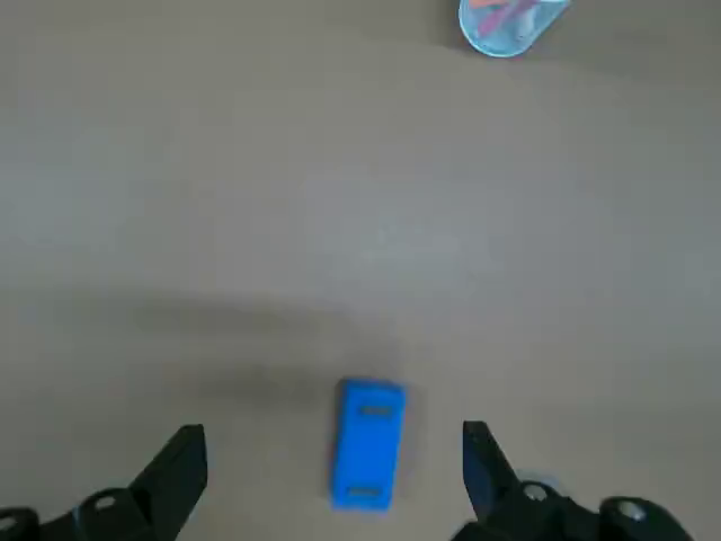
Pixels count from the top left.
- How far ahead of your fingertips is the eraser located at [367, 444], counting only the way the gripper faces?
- About 8 inches.
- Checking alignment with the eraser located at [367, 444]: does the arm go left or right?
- Right.
